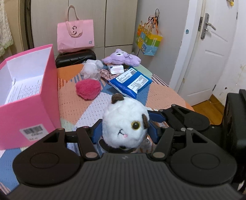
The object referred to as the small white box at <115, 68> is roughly 4.6 cm long.
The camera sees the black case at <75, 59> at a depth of 82.1 cm.
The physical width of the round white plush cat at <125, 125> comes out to 5.9 cm.
